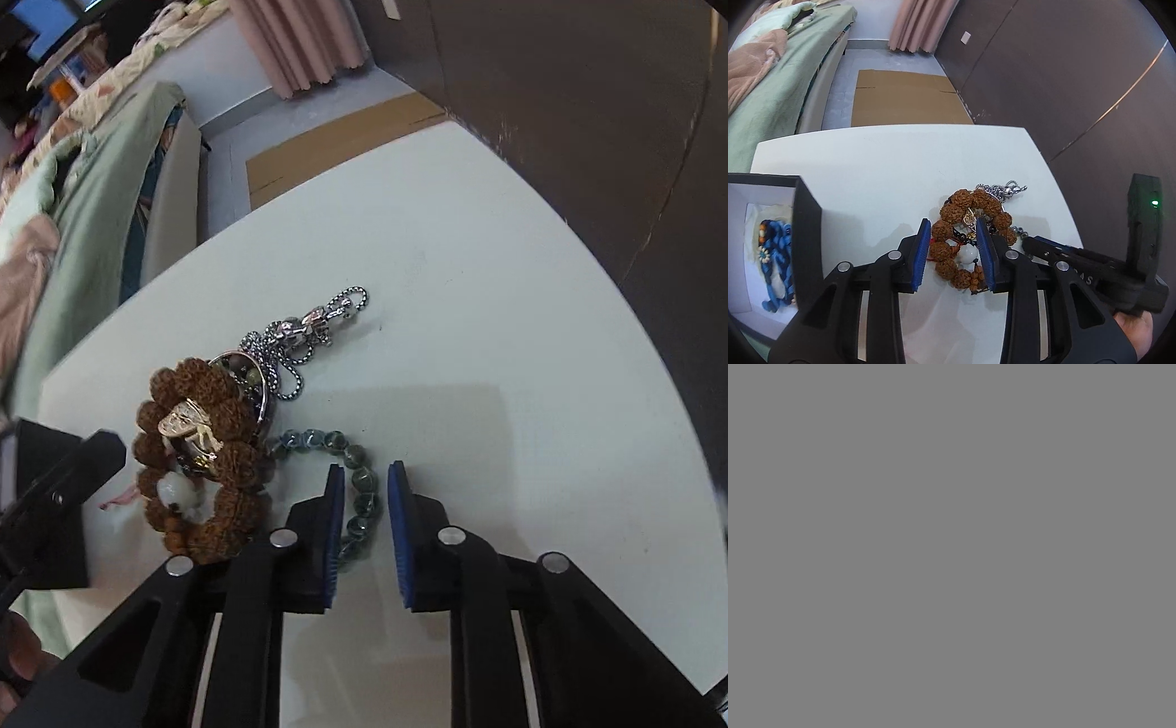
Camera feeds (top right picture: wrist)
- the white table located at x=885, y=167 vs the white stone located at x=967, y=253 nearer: The white stone.
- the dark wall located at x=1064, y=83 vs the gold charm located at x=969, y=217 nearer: The gold charm.
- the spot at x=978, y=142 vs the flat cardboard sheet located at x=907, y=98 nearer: The spot at x=978, y=142.
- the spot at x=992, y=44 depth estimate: 75.4 cm.
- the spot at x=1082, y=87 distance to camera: 43.1 cm.
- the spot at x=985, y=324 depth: 12.5 cm.
